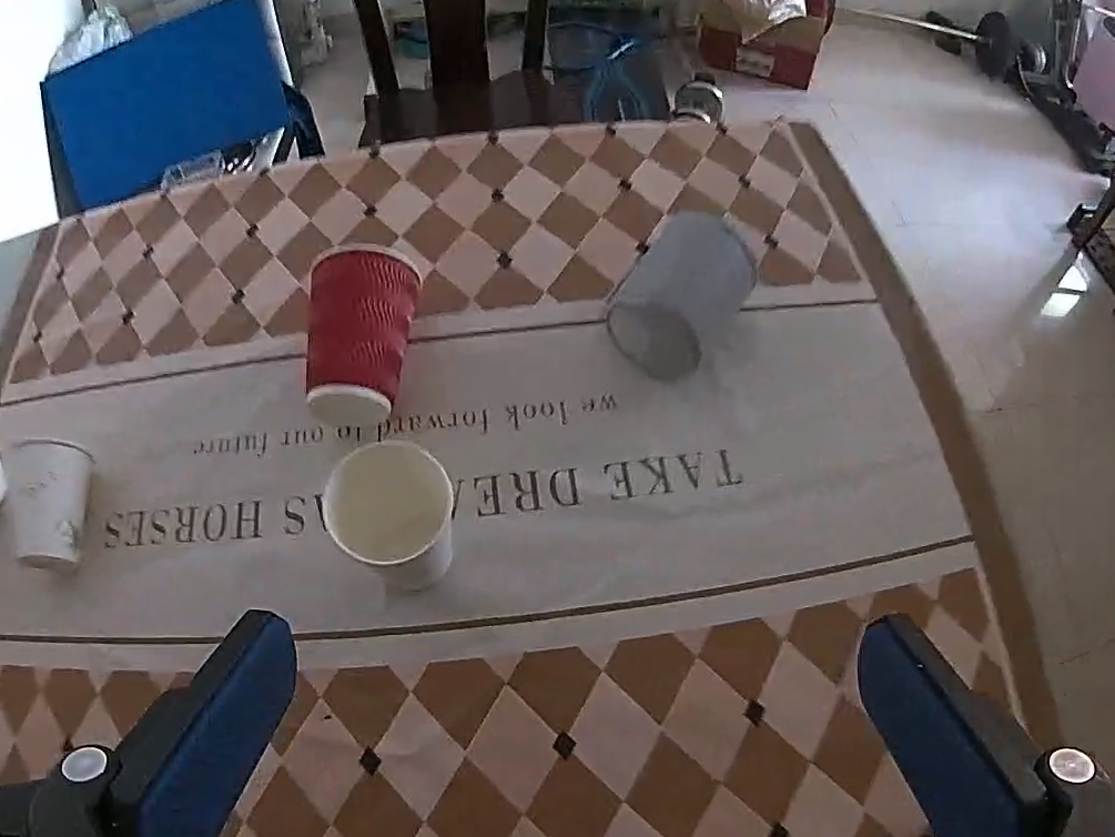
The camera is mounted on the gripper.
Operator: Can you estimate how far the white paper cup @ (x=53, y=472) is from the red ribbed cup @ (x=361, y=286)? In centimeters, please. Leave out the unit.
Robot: 27.8
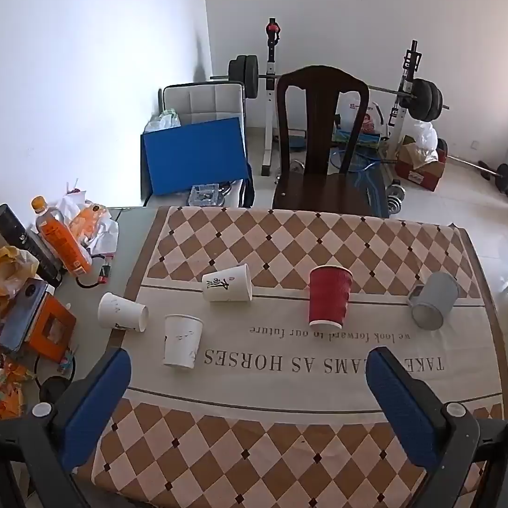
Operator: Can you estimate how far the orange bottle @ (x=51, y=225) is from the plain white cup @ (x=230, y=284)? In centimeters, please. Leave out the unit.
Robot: 39.5
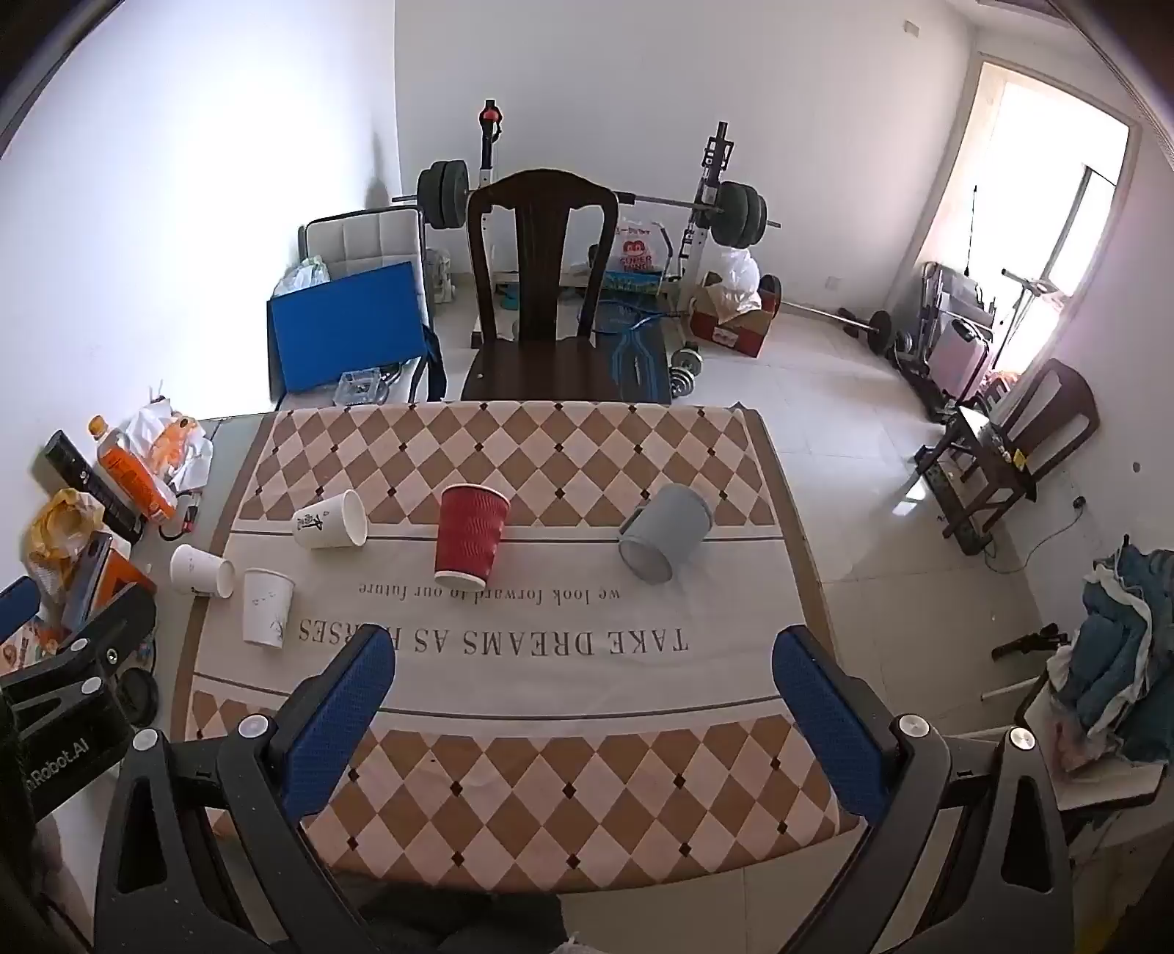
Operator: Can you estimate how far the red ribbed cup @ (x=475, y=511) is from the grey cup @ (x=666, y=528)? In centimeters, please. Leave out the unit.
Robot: 22.3
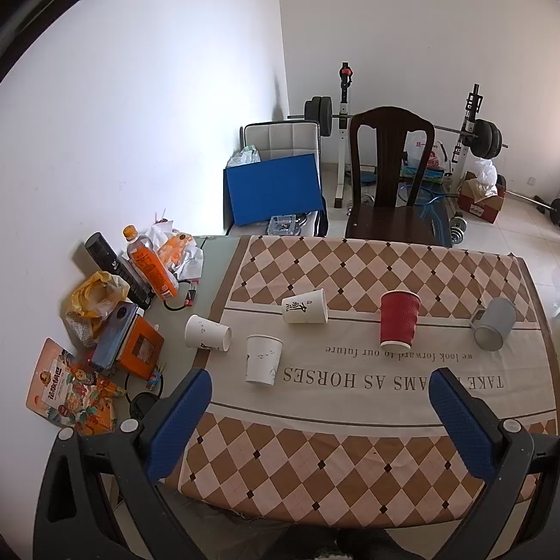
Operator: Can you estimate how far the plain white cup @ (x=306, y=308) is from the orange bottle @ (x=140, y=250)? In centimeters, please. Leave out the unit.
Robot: 39.5
